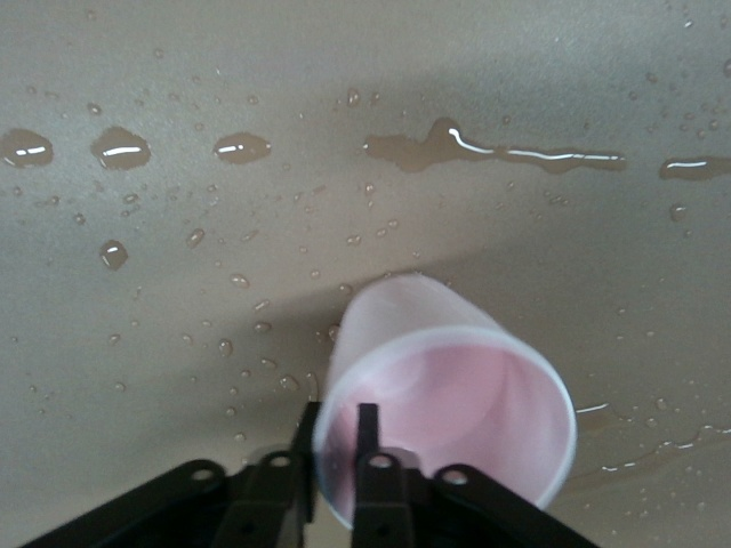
Is the pink cup at pixel x=444, y=401 nearer than 400mm to the camera or not? Format: JSON
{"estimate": true}
Determine whether point x=661, y=393 is positioned at a distance of less than 120mm from the camera. Format: JSON
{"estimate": false}
depth from camera for point x=34, y=516
Answer in mm. No need to be exact. Format: JSON
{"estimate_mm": 225}
